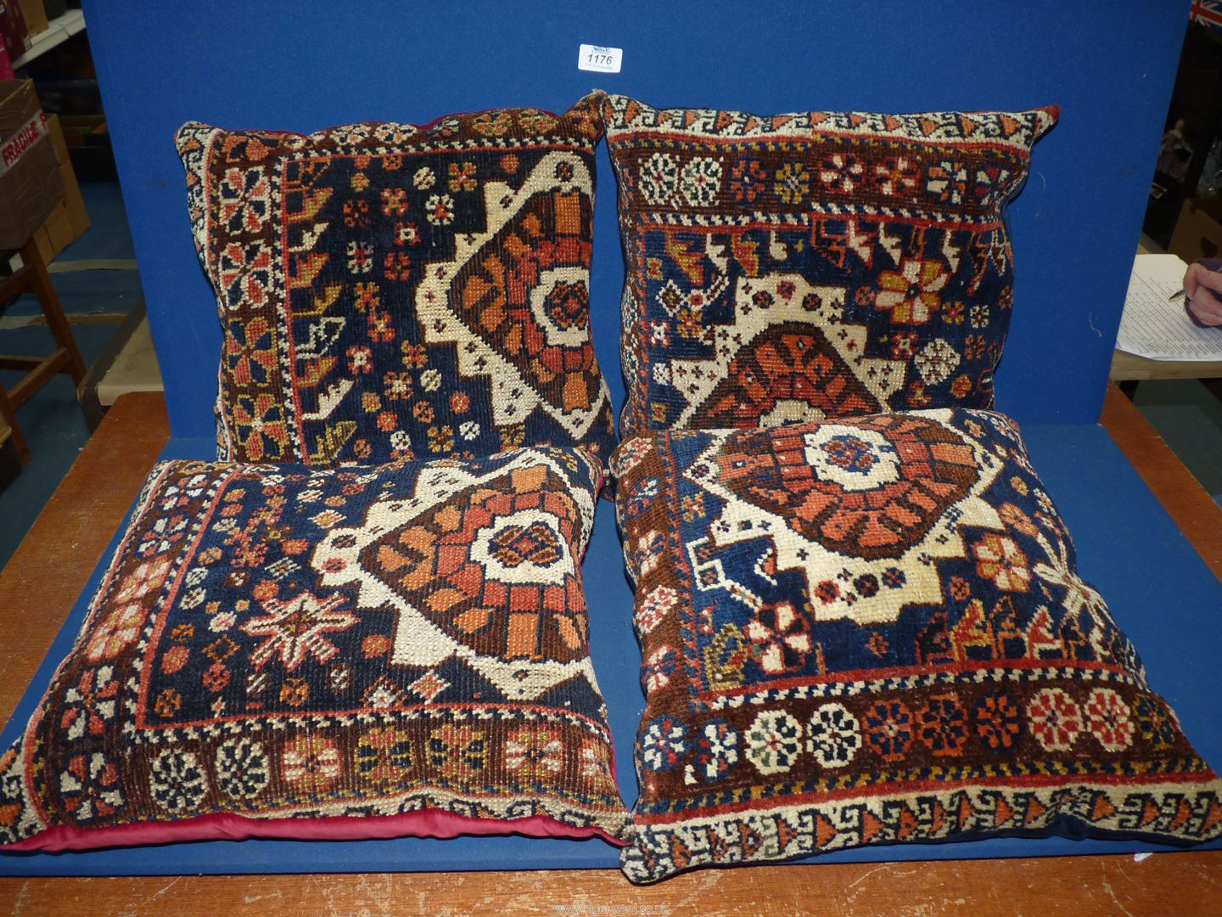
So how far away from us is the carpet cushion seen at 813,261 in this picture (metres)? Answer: 1.378m.
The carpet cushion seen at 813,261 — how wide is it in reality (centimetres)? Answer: Just about 37.1cm.
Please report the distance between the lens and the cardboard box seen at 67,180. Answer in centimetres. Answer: Depth: 262.6cm.
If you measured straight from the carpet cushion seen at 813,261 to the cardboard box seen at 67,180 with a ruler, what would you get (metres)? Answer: Approximately 1.751m.
